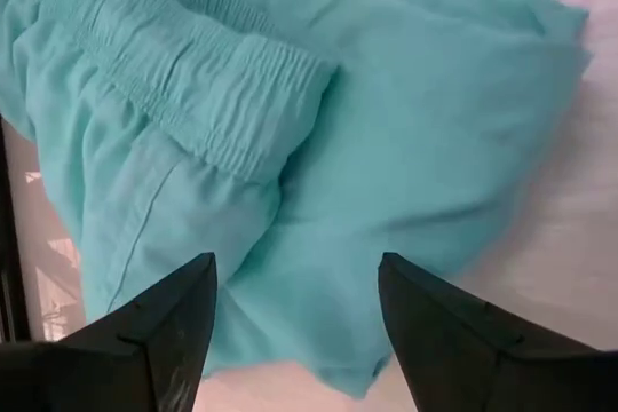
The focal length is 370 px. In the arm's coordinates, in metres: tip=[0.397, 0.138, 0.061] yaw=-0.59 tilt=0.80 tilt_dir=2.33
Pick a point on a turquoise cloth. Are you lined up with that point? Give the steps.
Turquoise cloth: pixel (159, 93)
Where the gripper would land if lowered vertically: (351, 249)
Offset right in the picture ≈ -0.068 m
Offset up in the picture ≈ 0.055 m
Picture right, in the arm's axes = (cos(yaw), sin(yaw)) = (cos(-0.59), sin(-0.59)) = (0.831, -0.556)
Picture up, in the arm's axes = (-sin(yaw), cos(yaw)) = (0.556, 0.831)
Move = offset right · picture right + offset up · picture up = -0.068 · (0.831, -0.556) + 0.055 · (0.556, 0.831) = (-0.026, 0.084) m
Goal = tip + move = (0.397, 0.138) + (-0.026, 0.084) = (0.371, 0.222) m
Length of the move = √((-0.026)² + 0.084²) = 0.088 m
Lined up (within 0.02 m)? 0.088 ≥ 0.02, so no
